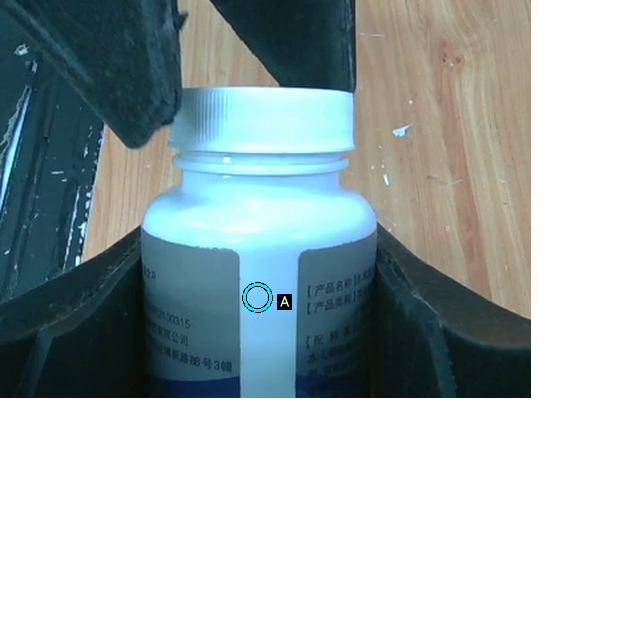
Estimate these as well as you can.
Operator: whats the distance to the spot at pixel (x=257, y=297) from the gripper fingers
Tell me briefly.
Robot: roughly 6.0 cm
